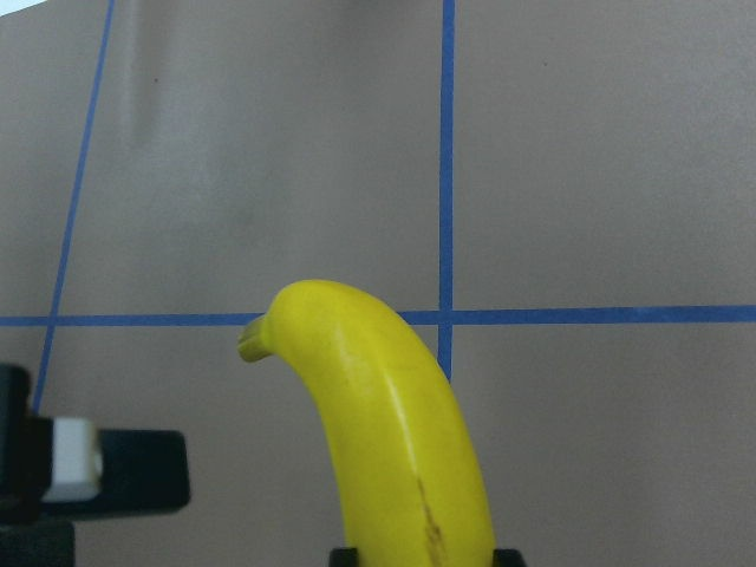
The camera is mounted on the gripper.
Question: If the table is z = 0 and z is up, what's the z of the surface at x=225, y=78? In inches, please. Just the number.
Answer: 0.0

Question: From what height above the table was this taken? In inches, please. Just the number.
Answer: 14.6

